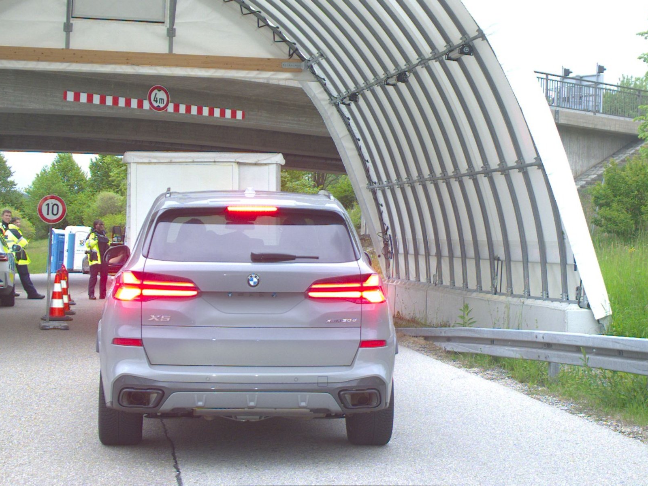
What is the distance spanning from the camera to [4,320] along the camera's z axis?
2128 centimetres

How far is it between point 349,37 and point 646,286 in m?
8.02

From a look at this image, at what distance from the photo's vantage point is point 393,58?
72.9ft

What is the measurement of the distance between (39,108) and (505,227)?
20.0 meters

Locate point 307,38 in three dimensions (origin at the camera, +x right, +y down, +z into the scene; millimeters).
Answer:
(-310, -3762, 25631)

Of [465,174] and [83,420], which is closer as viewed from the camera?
[83,420]

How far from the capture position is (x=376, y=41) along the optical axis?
22239 mm

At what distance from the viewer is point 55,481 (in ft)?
26.8

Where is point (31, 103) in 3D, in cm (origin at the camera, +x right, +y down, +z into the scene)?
(-776, -368, 3685)

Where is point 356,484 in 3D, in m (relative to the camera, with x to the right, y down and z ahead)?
(0.19, 1.42, 8.22)

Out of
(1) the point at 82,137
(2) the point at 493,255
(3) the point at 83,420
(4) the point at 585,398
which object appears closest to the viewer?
(3) the point at 83,420

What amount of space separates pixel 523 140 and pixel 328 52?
776cm

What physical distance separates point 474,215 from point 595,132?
1113 inches

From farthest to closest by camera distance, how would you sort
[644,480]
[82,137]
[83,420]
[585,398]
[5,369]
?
[82,137]
[5,369]
[585,398]
[83,420]
[644,480]

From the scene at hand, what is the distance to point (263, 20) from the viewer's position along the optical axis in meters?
26.3

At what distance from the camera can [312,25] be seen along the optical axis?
82.0ft

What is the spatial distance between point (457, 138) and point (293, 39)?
6400mm

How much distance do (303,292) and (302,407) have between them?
2.29 feet

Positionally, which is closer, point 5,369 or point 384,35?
point 5,369

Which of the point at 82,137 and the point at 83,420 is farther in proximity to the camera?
the point at 82,137

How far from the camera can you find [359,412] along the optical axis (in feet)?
28.4

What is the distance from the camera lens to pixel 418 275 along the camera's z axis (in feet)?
83.0

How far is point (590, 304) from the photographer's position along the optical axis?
1729 centimetres
